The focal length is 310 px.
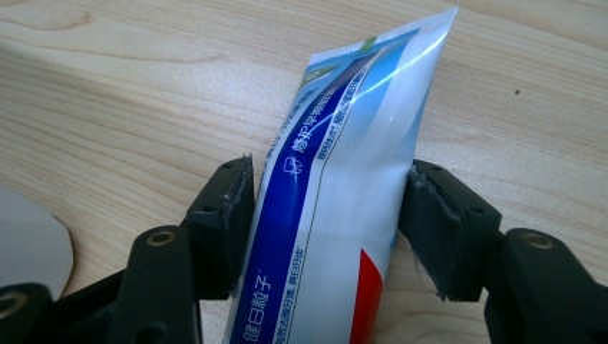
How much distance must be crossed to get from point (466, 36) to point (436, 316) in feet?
0.363

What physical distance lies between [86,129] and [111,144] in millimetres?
13

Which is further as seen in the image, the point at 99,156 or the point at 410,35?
the point at 99,156

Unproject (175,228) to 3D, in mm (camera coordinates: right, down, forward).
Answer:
(-28, 13, 69)

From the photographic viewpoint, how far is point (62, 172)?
124 mm

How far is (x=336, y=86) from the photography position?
84 mm

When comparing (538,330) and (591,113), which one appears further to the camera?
(591,113)

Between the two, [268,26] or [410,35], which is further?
[268,26]

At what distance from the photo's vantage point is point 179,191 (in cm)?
12.0

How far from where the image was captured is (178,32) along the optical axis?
13.4cm

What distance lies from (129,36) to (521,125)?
0.545 ft

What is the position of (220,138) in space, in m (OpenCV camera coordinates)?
(-0.033, -0.013, 0.124)

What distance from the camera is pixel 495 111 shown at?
0.122m

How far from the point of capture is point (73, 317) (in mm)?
59

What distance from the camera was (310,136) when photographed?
0.088 metres

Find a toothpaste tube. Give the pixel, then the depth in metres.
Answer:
[337,185], 0.087 metres

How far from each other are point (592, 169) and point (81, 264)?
195 millimetres

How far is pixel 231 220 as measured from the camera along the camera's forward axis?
7.2 centimetres
